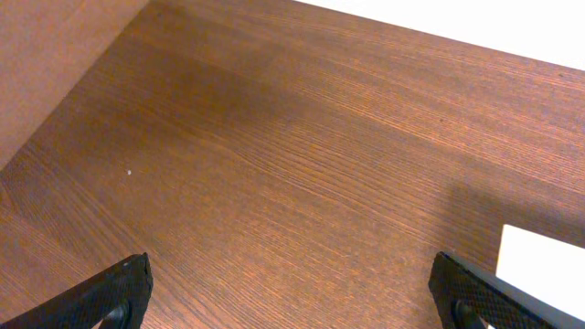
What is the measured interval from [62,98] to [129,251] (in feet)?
0.874

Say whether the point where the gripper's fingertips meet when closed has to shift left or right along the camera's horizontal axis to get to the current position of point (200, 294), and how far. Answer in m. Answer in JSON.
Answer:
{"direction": "left", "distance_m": 0.089}

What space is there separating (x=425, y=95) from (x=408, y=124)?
45mm

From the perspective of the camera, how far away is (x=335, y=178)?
314mm

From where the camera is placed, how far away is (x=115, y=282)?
0.251 ft

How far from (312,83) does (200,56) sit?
0.168 meters

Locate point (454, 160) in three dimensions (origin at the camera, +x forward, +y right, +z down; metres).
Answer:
(0.304, 0.166, -0.005)

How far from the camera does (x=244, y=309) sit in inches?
10.77

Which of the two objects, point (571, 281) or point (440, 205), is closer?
point (571, 281)

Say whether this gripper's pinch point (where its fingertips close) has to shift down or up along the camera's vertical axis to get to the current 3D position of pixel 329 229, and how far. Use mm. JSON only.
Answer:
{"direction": "down", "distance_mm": 30}

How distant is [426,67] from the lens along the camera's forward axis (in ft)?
1.166

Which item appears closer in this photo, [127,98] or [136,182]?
[136,182]

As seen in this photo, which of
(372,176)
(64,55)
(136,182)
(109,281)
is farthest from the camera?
(64,55)

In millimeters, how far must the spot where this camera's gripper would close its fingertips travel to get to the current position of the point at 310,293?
196

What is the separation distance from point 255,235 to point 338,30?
0.288 metres

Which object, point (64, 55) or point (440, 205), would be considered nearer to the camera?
point (440, 205)

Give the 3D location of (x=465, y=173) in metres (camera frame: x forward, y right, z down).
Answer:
(0.297, 0.173, 0.008)

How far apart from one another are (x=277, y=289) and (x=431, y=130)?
0.231 metres

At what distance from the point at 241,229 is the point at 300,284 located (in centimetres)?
8.0

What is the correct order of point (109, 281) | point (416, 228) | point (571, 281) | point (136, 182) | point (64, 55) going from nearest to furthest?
point (109, 281) < point (571, 281) < point (416, 228) < point (136, 182) < point (64, 55)

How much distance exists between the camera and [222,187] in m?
0.328

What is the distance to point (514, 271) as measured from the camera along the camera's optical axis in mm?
217

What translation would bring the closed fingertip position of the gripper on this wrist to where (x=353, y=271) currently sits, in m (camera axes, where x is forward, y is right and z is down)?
(0.179, 0.056, 0.065)

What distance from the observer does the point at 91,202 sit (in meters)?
0.344

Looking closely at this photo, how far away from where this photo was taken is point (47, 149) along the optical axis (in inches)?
15.19

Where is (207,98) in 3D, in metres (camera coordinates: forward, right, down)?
(0.383, -0.111, -0.087)

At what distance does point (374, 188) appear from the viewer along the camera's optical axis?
0.998 ft
